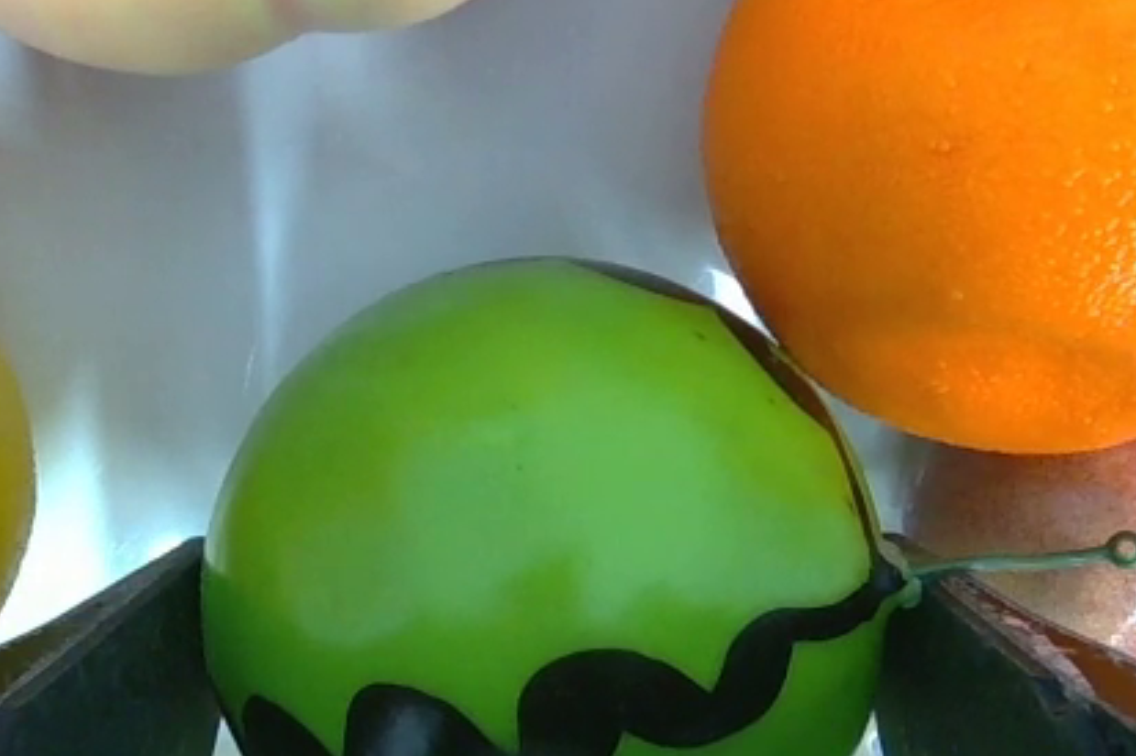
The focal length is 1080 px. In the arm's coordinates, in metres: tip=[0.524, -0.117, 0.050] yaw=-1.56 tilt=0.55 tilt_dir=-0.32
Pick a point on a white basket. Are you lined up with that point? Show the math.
White basket: at (155, 237)
Spot straight below the gripper: (544, 551)
Gap right in the picture ≈ -0.050 m
Gap up in the picture ≈ 0.042 m
Picture right, in the arm's axes = (cos(yaw), sin(yaw)) = (cos(-1.56), sin(-1.56)) = (0.011, -1.000)
Picture up, in the arm's axes = (-sin(yaw), cos(yaw)) = (1.000, 0.011)
Move = gap right * picture right + gap up * picture up = -0.050 * (0.011, -1.000) + 0.042 * (1.000, 0.011) = (0.041, 0.050) m
Target = tip + move = (0.524, -0.117) + (0.041, 0.050) = (0.565, -0.067) m
Distance to move = sqrt(0.041^2 + 0.050^2) = 0.065 m
Lined up (within 0.02 m)? 0.065 >= 0.02, so no
